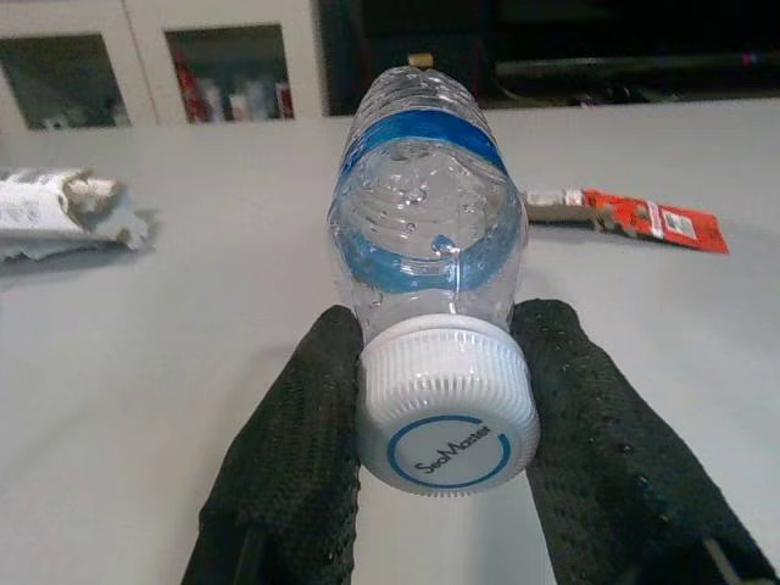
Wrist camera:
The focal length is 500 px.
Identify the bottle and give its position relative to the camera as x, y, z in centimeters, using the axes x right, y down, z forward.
[0.8, -1.4, 10.6]
